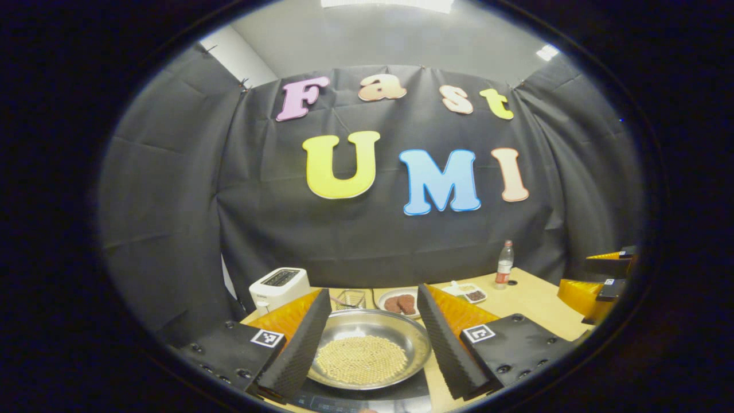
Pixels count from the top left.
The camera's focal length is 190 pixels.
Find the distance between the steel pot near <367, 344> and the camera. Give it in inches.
Approximately 13.1 in
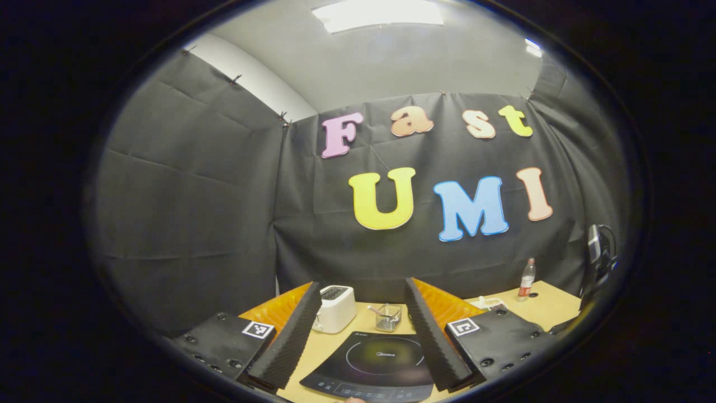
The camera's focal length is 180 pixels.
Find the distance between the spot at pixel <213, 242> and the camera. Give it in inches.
Approximately 24.5 in
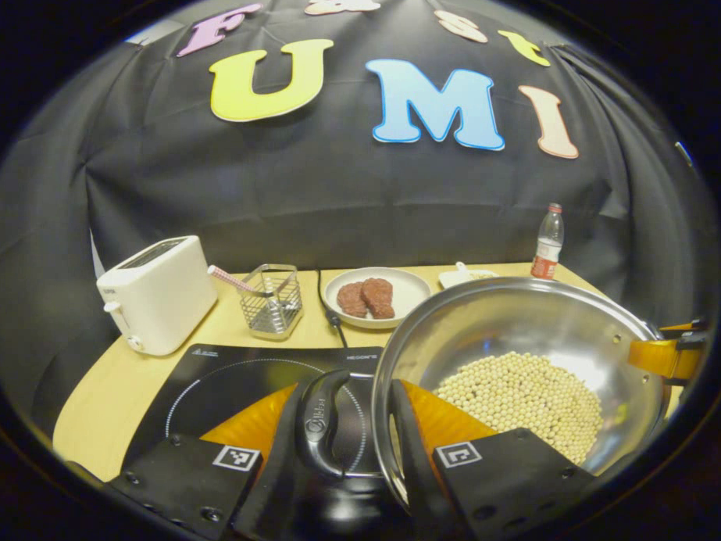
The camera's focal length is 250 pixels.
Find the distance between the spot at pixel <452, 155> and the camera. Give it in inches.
Approximately 22.5 in
